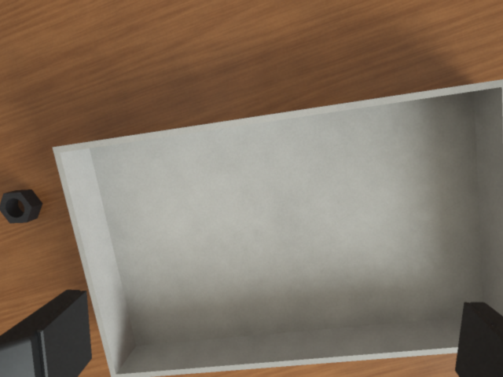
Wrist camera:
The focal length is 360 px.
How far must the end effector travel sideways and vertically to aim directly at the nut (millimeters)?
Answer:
left by 138 mm and up by 2 mm
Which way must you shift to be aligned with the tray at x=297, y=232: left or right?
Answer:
right
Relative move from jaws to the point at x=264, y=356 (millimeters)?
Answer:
left by 5 mm, down by 65 mm and forward by 81 mm
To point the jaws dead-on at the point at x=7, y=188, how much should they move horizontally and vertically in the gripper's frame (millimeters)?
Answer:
left by 143 mm and up by 12 mm
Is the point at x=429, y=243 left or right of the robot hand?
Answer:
right
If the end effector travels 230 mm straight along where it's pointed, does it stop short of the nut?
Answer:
no
